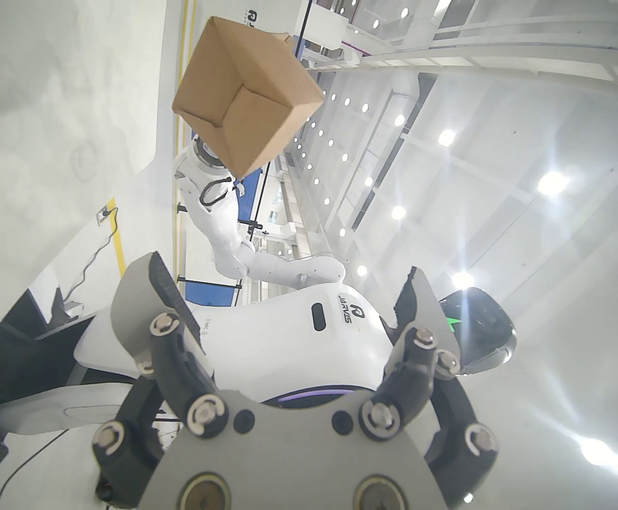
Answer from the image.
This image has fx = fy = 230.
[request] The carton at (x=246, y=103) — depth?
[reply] 0.176 meters
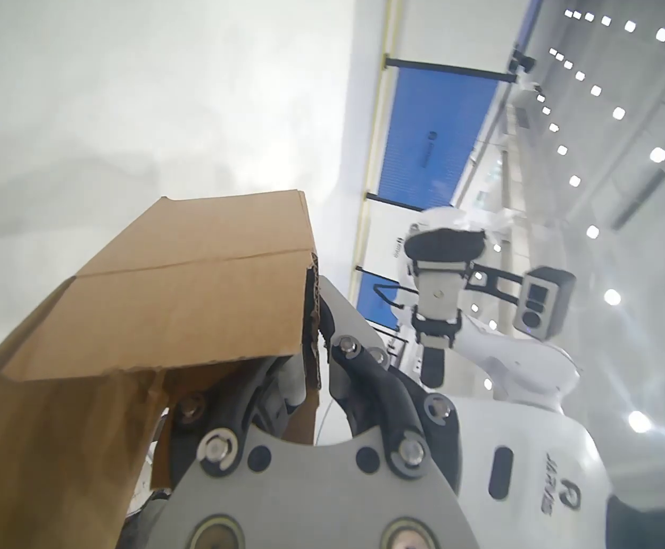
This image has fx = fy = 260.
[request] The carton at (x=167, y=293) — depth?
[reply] 0.080 meters
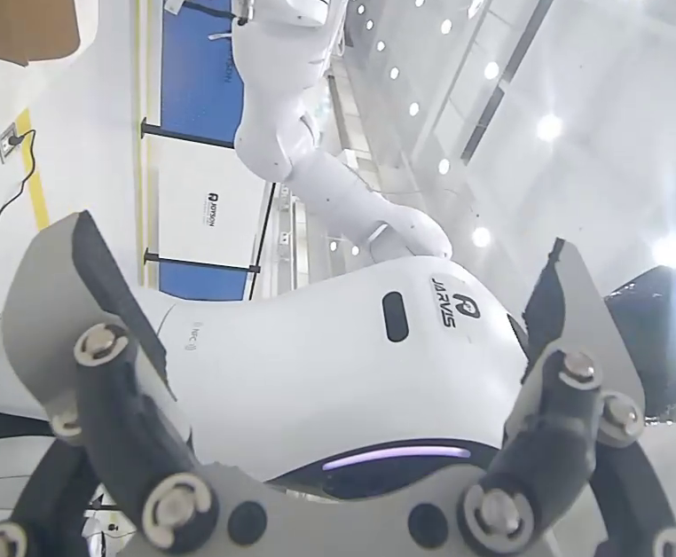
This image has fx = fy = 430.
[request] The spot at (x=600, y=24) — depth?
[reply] 4.165 meters
